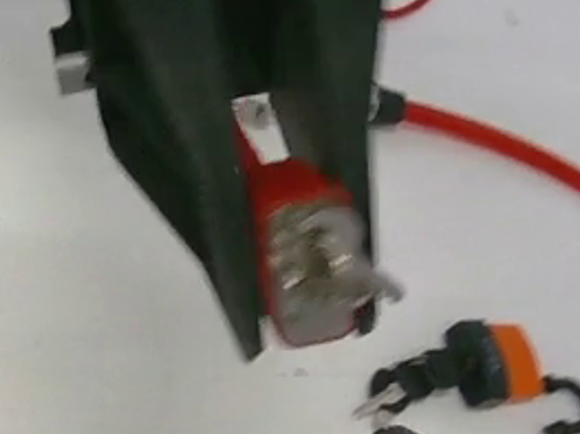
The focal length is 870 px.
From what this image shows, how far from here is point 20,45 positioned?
0.487m

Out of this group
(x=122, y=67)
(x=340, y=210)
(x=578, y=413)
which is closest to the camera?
(x=340, y=210)

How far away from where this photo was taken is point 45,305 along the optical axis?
40.2cm

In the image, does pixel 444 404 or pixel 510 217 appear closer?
pixel 444 404

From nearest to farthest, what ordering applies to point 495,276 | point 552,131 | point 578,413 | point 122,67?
point 122,67
point 578,413
point 495,276
point 552,131

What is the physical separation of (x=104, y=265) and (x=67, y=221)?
31 mm

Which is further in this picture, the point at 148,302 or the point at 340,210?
the point at 148,302

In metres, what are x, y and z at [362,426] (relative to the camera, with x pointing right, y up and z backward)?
(0.037, -0.105, -0.436)

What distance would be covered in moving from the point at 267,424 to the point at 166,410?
0.169 ft

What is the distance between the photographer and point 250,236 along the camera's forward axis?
7.21 inches

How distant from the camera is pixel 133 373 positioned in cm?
40.1

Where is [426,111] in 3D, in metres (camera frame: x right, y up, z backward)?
(0.082, 0.063, -0.568)

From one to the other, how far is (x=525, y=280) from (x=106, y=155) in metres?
0.258

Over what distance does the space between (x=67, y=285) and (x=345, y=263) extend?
10.60 inches

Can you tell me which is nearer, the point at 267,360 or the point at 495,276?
the point at 267,360

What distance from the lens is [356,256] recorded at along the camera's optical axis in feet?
0.574

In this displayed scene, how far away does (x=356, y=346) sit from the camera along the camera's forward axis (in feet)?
1.517

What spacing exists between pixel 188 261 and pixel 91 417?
10.5 cm

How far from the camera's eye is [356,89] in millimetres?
187

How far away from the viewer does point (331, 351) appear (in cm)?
45.4

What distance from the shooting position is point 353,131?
188 mm

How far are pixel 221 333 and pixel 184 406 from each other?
4.7 cm

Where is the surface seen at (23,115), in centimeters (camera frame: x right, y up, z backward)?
(-14.3, 5.5, -46.1)
